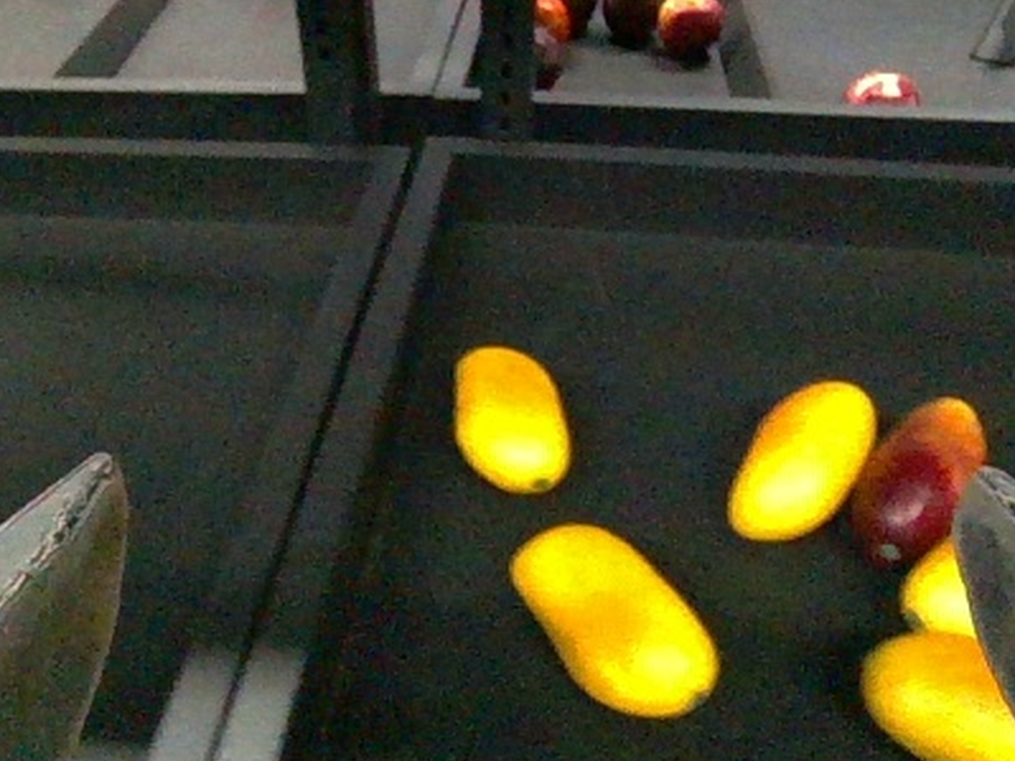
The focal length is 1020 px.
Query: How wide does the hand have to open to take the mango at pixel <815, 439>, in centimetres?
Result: 5.8 centimetres
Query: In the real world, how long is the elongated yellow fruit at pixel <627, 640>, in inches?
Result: 4.3 inches
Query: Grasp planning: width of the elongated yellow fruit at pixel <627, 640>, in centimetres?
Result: 6.7 centimetres
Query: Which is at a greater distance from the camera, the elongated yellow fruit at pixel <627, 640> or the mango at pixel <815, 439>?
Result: the mango
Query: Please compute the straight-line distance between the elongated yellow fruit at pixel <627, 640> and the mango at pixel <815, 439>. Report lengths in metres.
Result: 0.178 metres
